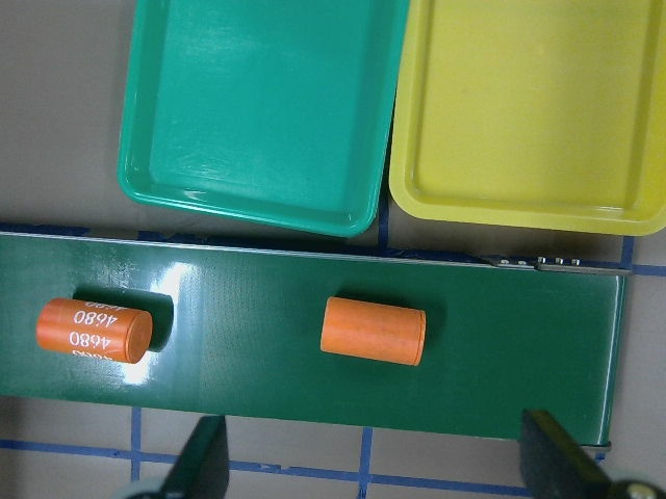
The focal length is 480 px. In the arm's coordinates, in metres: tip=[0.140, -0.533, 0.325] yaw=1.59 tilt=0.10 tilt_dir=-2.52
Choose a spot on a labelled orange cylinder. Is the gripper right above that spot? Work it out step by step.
Labelled orange cylinder: pixel (364, 330)
Where the gripper would land: (367, 310)
Error right in the picture ≈ -0.002 m
Error up in the picture ≈ -0.015 m
Picture right, in the arm's axes = (cos(yaw), sin(yaw)) = (cos(1.59), sin(1.59)) = (-0.019, 1.000)
Picture up, in the arm's axes = (-sin(yaw), cos(yaw)) = (-1.000, -0.019)
Move = error right × picture right + error up × picture up = -0.002 × (-0.019, 1.000) + (-0.015) × (-1.000, -0.019) = (0.015, -0.002) m
Target = tip + move = (0.140, -0.533) + (0.015, -0.002) = (0.155, -0.535) m
Distance to move = √(0.015² + (-0.002)²) = 0.015 m
Lined up (within 0.02 m)? 0.015 < 0.02, so yes
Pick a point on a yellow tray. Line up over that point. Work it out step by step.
Yellow tray: pixel (531, 106)
Where the gripper would land: (367, 310)
Error right in the picture ≈ 0.158 m
Error up in the picture ≈ 0.181 m
Picture right, in the arm's axes = (cos(yaw), sin(yaw)) = (cos(1.59), sin(1.59)) = (-0.019, 1.000)
Picture up, in the arm's axes = (-sin(yaw), cos(yaw)) = (-1.000, -0.019)
Move = error right × picture right + error up × picture up = 0.158 × (-0.019, 1.000) + 0.181 × (-1.000, -0.019) = (-0.184, 0.155) m
Target = tip + move = (0.140, -0.533) + (-0.184, 0.155) = (-0.044, -0.378) m
Distance to move = √((-0.184)² + 0.155²) = 0.241 m
Lined up to begin with (within 0.02 m)? 0.241 ≥ 0.02, so no
